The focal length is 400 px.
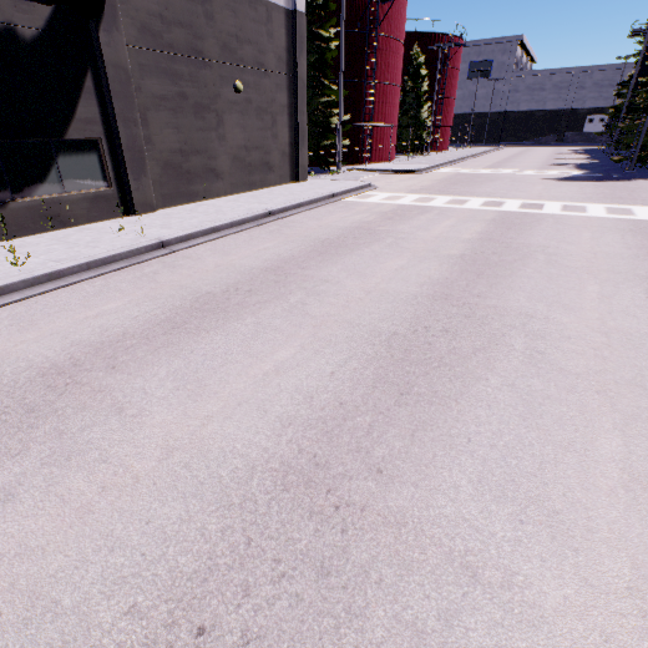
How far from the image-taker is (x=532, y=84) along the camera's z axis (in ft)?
239

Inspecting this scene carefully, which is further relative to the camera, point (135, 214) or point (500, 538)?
point (135, 214)

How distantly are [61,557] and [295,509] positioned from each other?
5.80 feet

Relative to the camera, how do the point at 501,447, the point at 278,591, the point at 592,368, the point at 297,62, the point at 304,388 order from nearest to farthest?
the point at 278,591
the point at 501,447
the point at 304,388
the point at 592,368
the point at 297,62

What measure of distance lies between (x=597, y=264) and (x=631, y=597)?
8.42 m

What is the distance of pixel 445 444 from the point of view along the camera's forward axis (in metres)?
3.92

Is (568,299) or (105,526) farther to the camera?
(568,299)

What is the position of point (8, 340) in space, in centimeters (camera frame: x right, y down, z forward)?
(-485, 27, 583)

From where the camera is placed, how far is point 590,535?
3.03 metres

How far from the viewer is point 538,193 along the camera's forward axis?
19.5m

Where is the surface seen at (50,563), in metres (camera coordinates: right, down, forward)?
(-1.99, 1.74, 2.67)

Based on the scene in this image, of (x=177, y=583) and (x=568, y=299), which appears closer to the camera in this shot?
(x=177, y=583)

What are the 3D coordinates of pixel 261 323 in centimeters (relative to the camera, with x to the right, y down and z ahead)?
(-104, 1, 645)

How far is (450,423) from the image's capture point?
4.21 m

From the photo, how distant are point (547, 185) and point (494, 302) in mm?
18821

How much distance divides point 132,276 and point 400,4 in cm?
3678

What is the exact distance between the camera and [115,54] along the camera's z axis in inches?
483

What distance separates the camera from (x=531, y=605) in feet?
8.34

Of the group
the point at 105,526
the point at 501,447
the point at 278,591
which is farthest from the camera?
the point at 501,447

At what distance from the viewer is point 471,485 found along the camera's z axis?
345cm

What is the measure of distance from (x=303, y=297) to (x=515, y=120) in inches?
3465

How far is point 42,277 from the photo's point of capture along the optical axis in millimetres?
7959

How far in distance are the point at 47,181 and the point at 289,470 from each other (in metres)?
12.3
